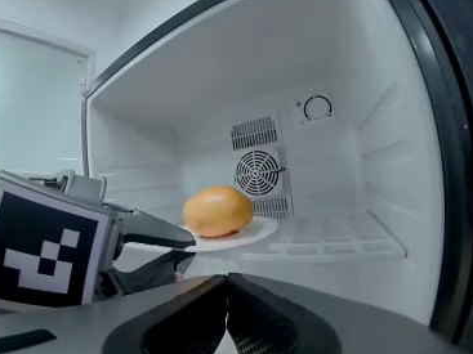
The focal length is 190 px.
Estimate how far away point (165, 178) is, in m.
0.395
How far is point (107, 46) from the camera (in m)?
1.505
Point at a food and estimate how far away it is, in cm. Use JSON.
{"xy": [217, 210], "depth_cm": 23.5}
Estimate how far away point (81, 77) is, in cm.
134.4
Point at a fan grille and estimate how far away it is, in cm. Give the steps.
Position in the image: (258, 171)
Edge pixels: (241, 157), (272, 188)
Span in the image = sqrt((272 - 241)^2 + (188 - 157)^2) = 44 px
Physical span ≈ 8.5 cm
Distance from the camera = focal length * physical span / span in the image = 190 * 8.5 / 44 = 36.7 cm
